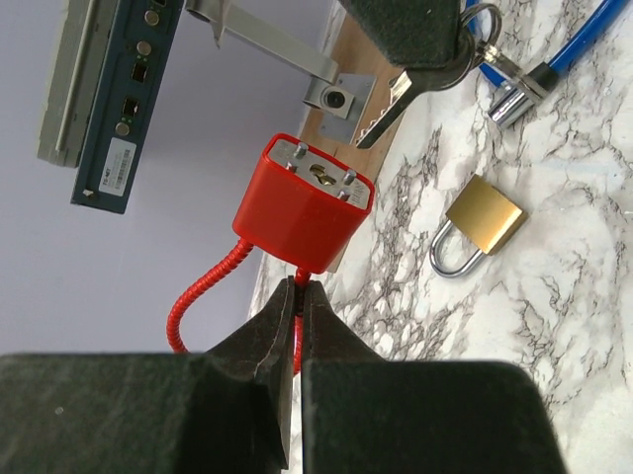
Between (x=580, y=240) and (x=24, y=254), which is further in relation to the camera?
(x=24, y=254)

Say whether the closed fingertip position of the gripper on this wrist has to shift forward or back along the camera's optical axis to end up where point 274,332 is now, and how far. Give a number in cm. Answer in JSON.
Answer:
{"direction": "back", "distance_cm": 5.6}

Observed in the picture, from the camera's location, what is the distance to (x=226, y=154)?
664 millimetres

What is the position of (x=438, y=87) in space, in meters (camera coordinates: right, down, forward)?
(0.026, -0.034, 0.083)

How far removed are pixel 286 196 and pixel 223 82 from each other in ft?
1.98

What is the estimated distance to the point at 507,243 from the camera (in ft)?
1.16

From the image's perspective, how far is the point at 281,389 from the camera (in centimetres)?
4.2

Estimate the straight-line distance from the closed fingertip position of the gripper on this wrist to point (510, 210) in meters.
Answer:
0.26

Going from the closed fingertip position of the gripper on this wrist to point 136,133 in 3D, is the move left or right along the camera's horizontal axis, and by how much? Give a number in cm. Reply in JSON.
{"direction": "left", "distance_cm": 15.4}

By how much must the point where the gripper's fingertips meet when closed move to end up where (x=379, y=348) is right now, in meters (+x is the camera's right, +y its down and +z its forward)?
(0.077, 0.107, 0.307)

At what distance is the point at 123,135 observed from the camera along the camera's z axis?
0.33 metres

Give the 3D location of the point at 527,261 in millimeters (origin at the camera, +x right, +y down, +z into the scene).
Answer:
(181, 17, 335)

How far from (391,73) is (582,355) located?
39.5cm

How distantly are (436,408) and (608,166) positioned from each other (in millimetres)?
351

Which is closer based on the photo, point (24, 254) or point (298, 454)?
point (298, 454)

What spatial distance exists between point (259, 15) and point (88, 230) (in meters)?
0.45

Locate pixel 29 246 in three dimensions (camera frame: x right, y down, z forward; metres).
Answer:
(-0.412, 0.007, 0.545)

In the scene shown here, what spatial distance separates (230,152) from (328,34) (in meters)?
0.27

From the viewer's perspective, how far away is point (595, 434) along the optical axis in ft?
0.90

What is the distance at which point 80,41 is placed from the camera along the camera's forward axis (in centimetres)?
36.5

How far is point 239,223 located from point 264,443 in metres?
0.07

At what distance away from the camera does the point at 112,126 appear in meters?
0.33

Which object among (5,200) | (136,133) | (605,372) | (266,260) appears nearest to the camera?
(605,372)

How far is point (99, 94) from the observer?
1.029 ft

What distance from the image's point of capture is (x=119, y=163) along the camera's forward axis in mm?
342

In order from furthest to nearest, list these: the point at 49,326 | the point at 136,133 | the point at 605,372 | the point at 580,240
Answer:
the point at 49,326
the point at 136,133
the point at 580,240
the point at 605,372
